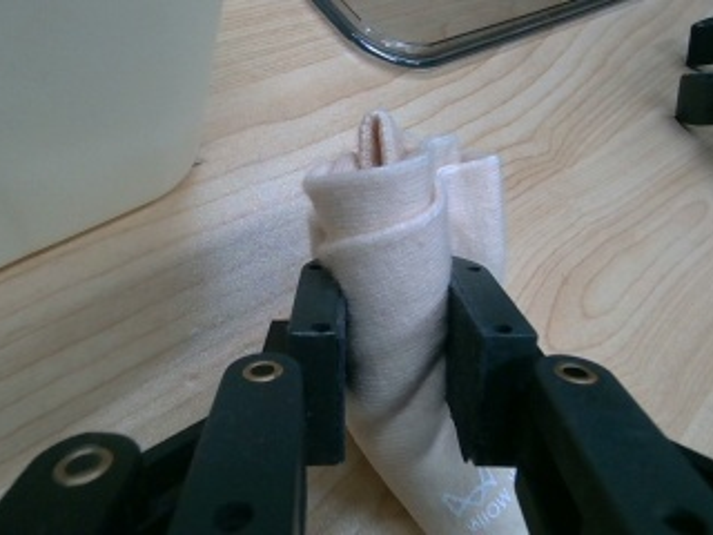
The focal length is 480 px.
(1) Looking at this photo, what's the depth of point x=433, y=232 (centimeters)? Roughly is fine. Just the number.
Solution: 8
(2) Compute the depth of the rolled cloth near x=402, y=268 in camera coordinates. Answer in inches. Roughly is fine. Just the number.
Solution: 3
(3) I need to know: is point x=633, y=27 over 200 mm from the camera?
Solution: Yep.
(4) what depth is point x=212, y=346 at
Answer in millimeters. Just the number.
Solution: 119
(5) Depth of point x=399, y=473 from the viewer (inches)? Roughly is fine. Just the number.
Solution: 4
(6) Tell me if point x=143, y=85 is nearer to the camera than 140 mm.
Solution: Yep.
